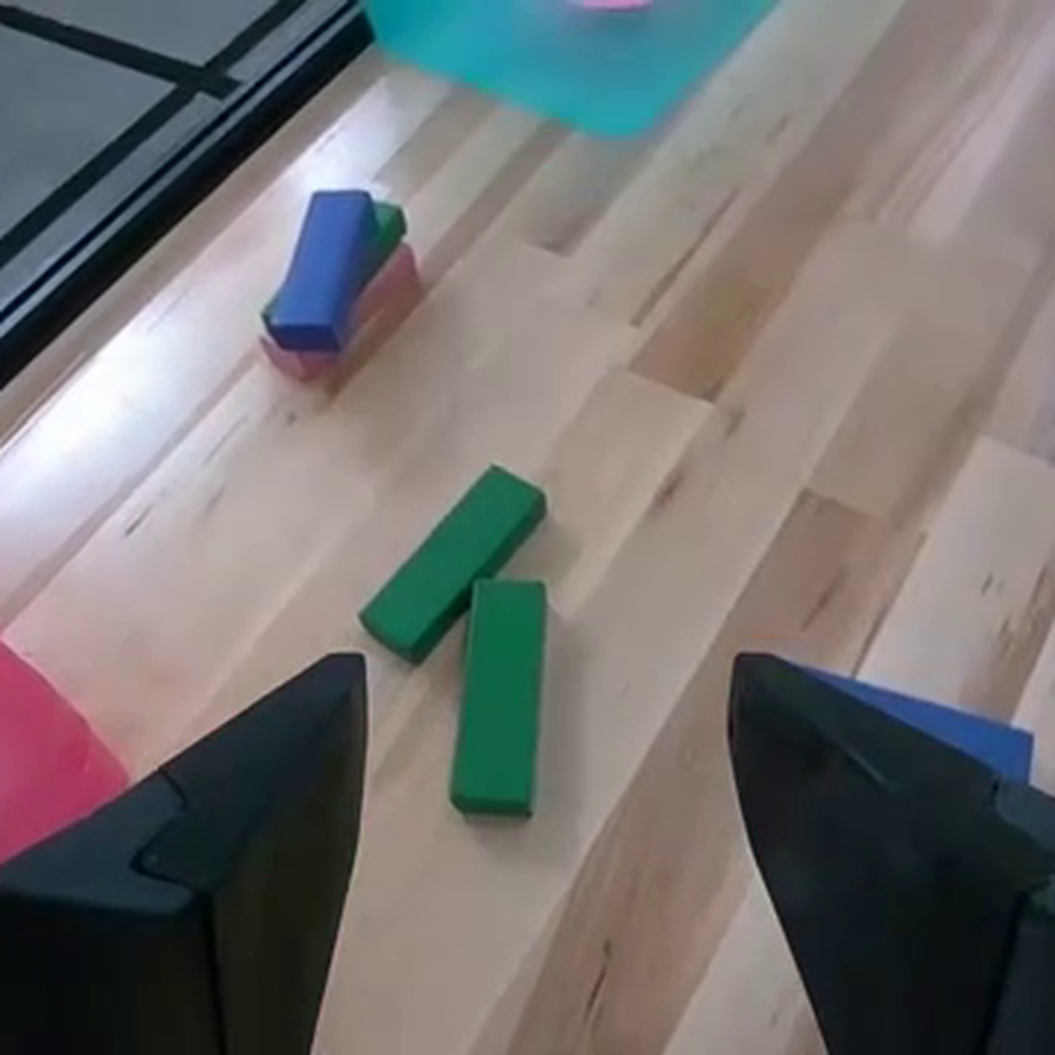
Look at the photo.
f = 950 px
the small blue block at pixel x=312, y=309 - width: 28 mm
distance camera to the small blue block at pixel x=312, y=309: 353 mm
